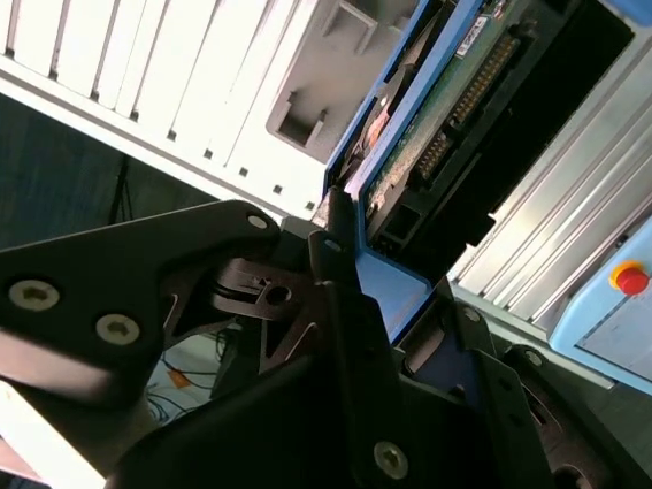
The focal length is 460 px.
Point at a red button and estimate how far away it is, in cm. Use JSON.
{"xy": [634, 281], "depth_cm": 47.5}
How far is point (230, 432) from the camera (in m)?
0.067
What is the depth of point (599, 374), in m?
0.617
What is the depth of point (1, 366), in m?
0.066
